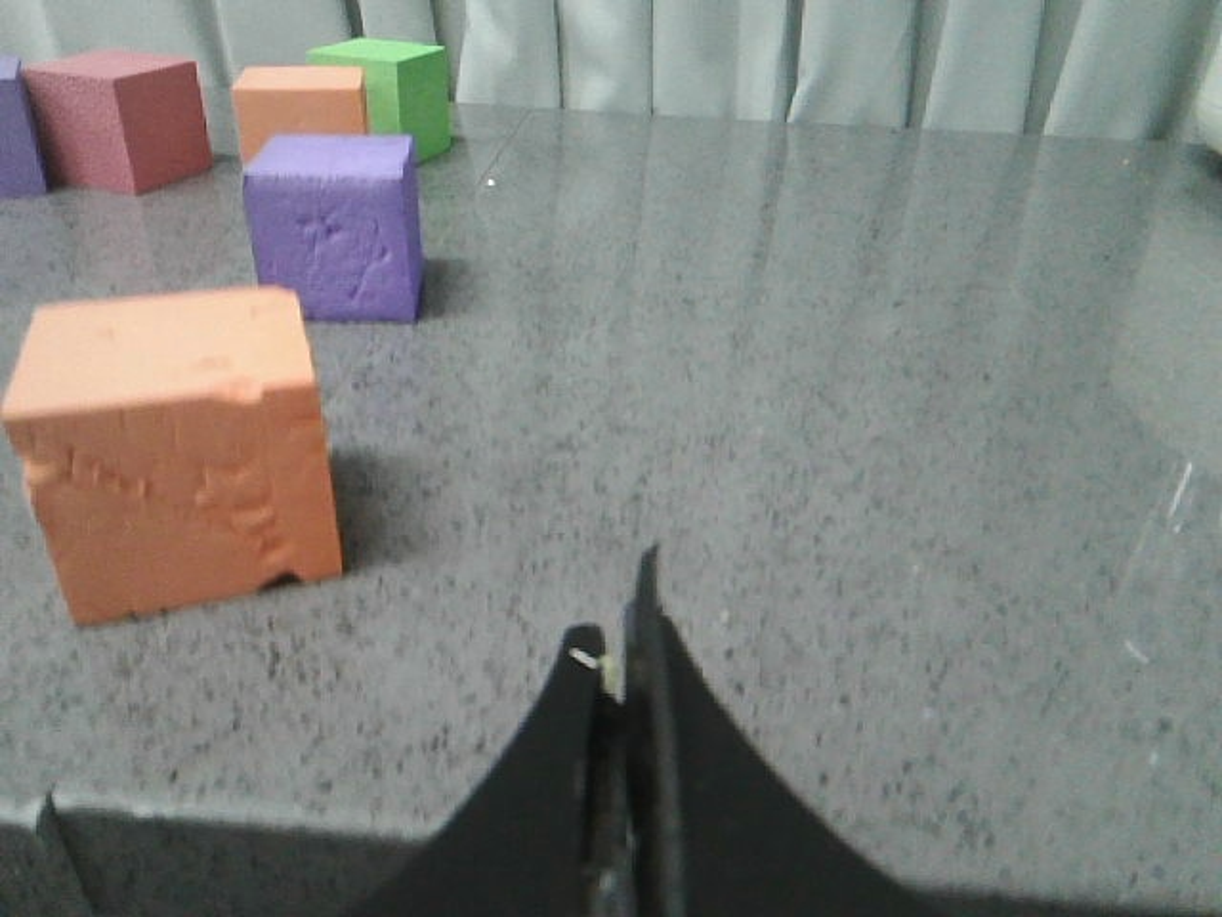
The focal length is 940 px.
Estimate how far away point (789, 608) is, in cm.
24.2
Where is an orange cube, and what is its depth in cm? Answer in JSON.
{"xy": [163, 415], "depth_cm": 20.7}
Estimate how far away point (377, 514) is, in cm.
27.0
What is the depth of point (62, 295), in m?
0.40
